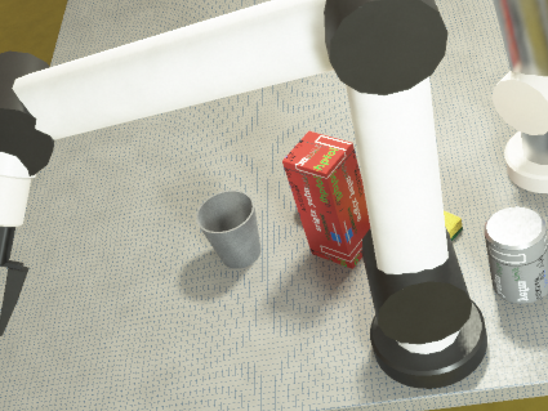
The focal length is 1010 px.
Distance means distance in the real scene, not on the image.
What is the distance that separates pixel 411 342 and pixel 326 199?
238 mm

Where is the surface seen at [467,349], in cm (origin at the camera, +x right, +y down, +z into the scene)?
(23.4, 17.6, 126.3)

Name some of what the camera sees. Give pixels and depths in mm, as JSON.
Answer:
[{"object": "can", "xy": [518, 254], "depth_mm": 1270}, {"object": "cup", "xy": [226, 217], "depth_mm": 1518}]

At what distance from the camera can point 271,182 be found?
1.624 m

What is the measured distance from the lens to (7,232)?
1.199 meters

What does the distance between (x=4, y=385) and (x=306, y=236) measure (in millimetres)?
489

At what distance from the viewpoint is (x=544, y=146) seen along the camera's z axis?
1.433 m

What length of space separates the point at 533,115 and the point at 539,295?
241 millimetres

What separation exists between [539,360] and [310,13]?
558 millimetres

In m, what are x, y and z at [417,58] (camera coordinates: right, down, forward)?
(0.133, -0.137, 0.951)

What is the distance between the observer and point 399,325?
3.952ft

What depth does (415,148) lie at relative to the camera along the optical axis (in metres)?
1.051

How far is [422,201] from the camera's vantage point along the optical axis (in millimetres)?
1102

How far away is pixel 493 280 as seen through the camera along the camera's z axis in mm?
1342

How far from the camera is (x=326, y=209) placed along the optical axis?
1381mm
